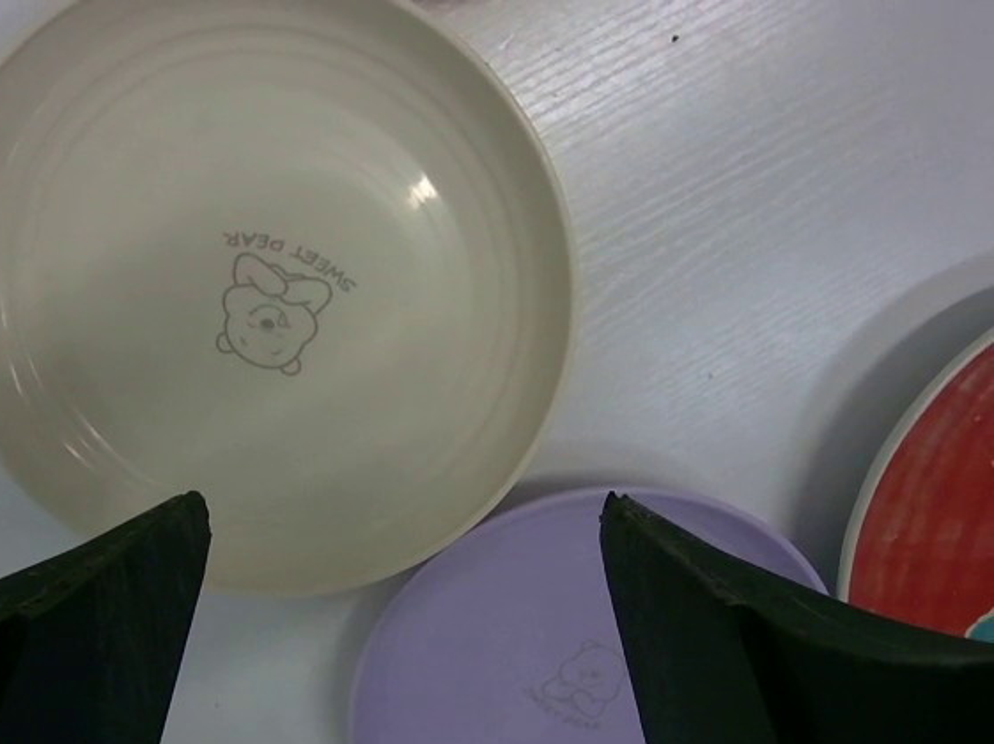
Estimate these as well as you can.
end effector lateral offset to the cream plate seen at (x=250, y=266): left 5.3 centimetres
